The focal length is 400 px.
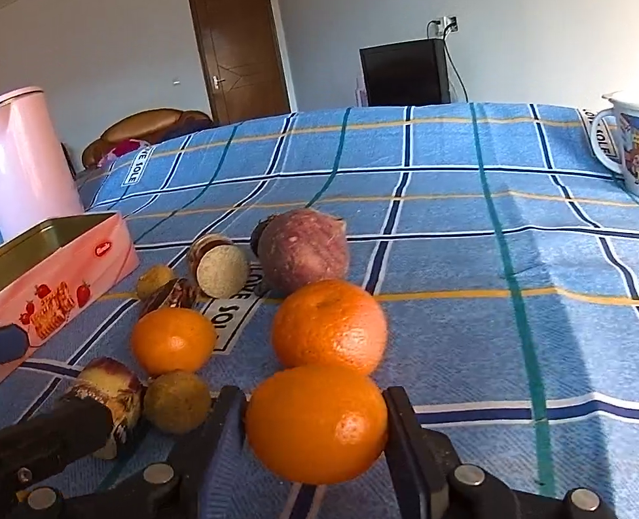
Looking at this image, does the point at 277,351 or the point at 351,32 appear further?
the point at 351,32

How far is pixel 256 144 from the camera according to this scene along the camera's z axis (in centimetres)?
49.4

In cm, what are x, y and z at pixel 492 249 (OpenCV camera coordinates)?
(10.6, -0.7, 23.2)

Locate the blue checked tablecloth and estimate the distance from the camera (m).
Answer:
(599, 314), 0.163 m

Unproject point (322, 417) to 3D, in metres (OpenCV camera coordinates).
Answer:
(0.001, 0.039, 0.093)

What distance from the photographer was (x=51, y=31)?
3105mm

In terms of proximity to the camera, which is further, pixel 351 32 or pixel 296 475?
pixel 351 32

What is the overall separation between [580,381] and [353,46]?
2.852m

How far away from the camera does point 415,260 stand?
0.239 m

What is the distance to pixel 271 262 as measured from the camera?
0.666ft

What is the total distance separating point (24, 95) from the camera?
15.62 inches

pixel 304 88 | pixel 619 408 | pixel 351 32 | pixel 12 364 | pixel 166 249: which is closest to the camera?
pixel 619 408

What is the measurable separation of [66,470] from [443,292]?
20.0 cm

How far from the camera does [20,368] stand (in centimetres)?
20.0

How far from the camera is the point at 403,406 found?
99mm

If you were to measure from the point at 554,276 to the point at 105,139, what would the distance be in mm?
4122

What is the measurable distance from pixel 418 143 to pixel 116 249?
0.323 m

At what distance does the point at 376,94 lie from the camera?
2055mm
